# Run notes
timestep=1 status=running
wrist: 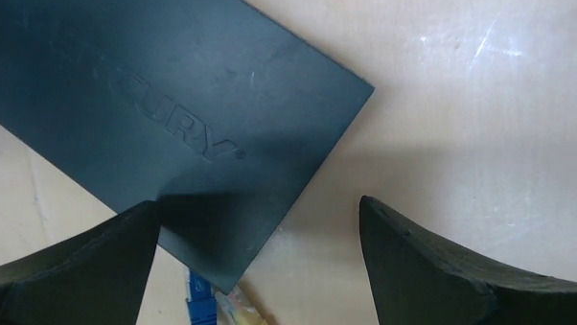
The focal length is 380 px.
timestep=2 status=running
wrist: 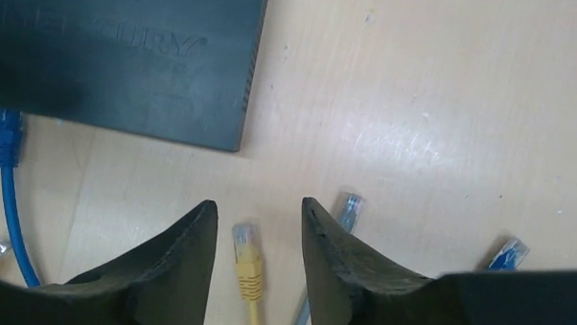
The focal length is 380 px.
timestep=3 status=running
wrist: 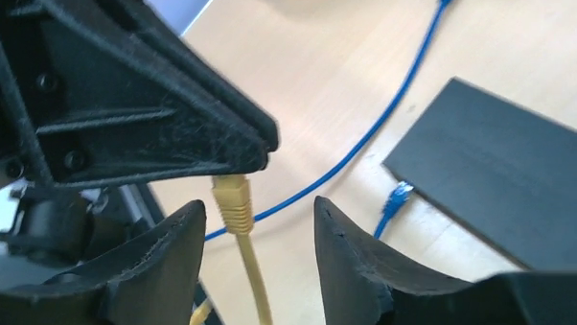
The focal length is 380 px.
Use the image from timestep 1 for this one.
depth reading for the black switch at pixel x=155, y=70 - 14.2 centimeters
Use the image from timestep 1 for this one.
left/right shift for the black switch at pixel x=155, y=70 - 3.8 centimeters to the left
